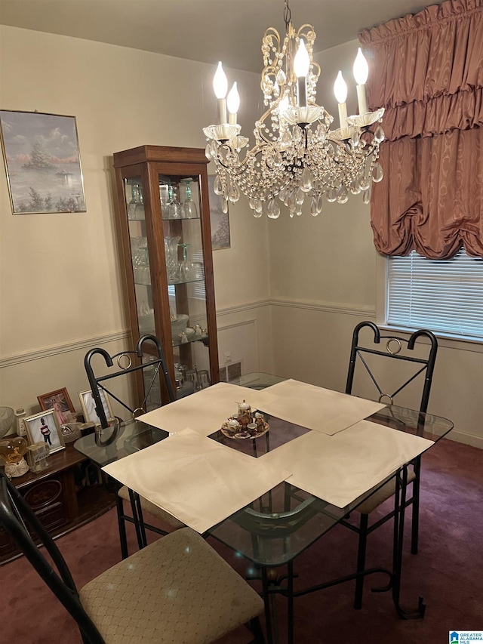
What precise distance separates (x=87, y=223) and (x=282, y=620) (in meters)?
2.31

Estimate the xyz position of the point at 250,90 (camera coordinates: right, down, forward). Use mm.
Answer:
(73, -1800, 3557)

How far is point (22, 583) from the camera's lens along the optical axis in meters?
2.07

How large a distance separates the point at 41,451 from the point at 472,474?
242 cm

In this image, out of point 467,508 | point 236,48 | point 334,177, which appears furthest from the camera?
point 236,48

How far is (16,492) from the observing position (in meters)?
1.33

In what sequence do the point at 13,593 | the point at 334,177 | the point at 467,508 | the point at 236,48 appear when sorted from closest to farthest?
the point at 334,177 → the point at 13,593 → the point at 467,508 → the point at 236,48

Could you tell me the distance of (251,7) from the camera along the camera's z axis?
7.79 feet

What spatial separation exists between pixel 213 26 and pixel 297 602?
2.93 m

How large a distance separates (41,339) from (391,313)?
7.60 feet

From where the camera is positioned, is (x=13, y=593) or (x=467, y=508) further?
(x=467, y=508)

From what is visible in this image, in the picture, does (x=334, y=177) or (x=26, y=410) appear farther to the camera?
(x=26, y=410)

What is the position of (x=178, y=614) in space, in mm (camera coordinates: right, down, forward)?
(-181, 841, 1314)

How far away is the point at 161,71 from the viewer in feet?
9.91

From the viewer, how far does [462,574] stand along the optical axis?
6.40 ft

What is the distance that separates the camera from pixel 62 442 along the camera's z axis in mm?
2529

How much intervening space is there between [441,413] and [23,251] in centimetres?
278

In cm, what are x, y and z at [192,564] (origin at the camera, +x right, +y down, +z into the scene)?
(-16, 79, 150)

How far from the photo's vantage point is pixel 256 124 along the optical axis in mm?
1668

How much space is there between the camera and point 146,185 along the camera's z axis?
261cm

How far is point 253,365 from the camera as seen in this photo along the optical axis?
13.0 feet

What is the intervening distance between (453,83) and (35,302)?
261 centimetres

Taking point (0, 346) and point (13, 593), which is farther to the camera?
point (0, 346)
